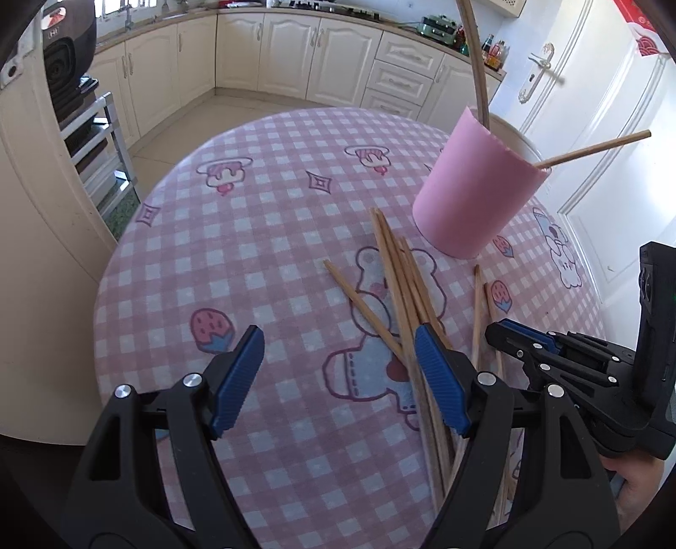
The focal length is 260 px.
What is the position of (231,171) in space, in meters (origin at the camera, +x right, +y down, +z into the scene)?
(-0.099, -0.080, 0.212)

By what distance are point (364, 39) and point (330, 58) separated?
0.870ft

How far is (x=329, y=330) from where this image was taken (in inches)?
6.11

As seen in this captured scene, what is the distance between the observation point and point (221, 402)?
0.07 metres

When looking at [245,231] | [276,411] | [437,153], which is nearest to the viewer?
[276,411]

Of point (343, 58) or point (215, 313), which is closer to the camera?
point (215, 313)

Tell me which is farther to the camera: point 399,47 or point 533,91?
point 399,47

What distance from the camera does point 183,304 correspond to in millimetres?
141

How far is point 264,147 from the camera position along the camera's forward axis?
0.784 ft

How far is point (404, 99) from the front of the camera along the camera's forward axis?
1470 mm

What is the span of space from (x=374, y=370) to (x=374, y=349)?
13 mm

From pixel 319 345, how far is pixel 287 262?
0.06 meters

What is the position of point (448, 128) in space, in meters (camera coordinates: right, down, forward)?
(0.751, -0.921, 1.545)

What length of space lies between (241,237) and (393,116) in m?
0.29

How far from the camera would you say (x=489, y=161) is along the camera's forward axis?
0.453 ft

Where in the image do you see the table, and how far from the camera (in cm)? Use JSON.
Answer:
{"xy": [254, 262], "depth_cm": 16.9}

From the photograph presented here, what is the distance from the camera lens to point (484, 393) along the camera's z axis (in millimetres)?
66

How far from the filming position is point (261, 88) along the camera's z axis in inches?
63.00
